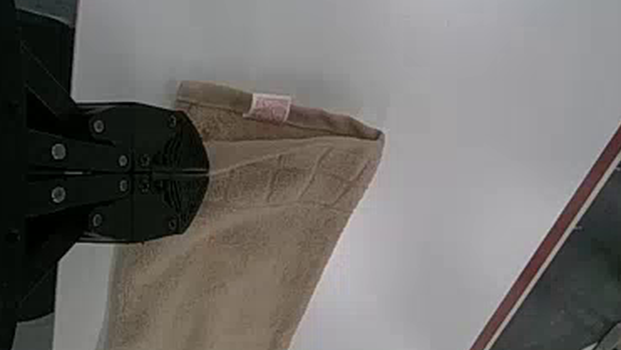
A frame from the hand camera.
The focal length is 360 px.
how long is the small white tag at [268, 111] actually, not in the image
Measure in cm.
2.5 centimeters
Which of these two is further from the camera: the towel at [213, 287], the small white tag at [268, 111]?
the towel
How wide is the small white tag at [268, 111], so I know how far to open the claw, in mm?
18 millimeters
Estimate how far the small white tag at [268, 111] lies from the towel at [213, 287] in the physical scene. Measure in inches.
6.0 inches
